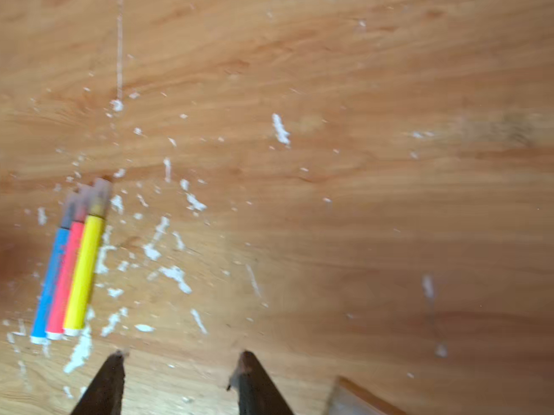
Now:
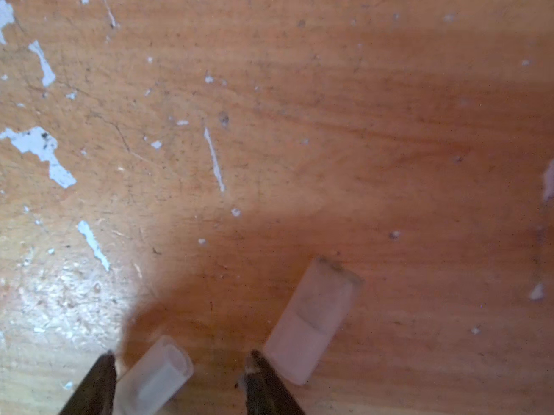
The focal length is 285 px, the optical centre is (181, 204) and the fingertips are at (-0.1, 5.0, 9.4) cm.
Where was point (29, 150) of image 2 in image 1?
[171, 276]
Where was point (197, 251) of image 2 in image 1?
[247, 324]
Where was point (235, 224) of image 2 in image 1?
[265, 311]
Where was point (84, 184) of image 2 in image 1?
[194, 291]
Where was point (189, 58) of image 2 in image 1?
[239, 235]
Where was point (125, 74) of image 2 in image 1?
[212, 243]
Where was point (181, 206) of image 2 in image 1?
[238, 301]
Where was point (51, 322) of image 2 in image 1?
[177, 362]
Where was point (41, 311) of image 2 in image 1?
[173, 355]
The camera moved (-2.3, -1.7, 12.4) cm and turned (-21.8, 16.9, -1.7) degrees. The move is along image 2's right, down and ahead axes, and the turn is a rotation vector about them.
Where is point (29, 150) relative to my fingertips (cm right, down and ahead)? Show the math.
Match in image 1: (171, 276)
Lens distortion: small
With the camera's turn undone = (171, 276) rotated by (21.8, -16.9, 1.7) degrees = (83, 164)
Shift in x = 83 - 29 = 54 px
Pixels from centre = 83 - 181 = -98 px
Depth = (focal length * move right - pixels from centre * move ahead) / shift = (285 * (-2.3) - (-98) * 12.4) / 54 = (-655.5 - (-1215.2)) / 54 = 559.7 / 54 = 10.4 cm
Right of the camera ~ -5.5 cm
Down from the camera ~ -1.8 cm
From the fingertips = (right, down, depth) - fingertips = (-5.5, -1.8, 10.4) - (-0.1, 5.0, 9.4) = (-5.4, -6.8, 1.0) cm
Is that point where the fingertips would close? no
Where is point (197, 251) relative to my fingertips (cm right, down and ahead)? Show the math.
Match in image 1: (247, 324)
Lens distortion: small, but non-square pixels can throw off triangulation
Depth ~ 9.9 cm
Right of the camera = (x - centre x) * depth / focal length = (197 - 181) * 9.9 / 285 = 0.6 cm
Down from the camera = (y - centre y) * depth / focal length = (251 - 204) * 9.9 / 285 = 1.6 cm
From the fingertips = (right, down, depth) - fingertips = (0.6, 1.6, 9.9) - (-0.1, 5.0, 9.4) = (0.7, -3.4, 0.5) cm
Is that point where the fingertips would close? no
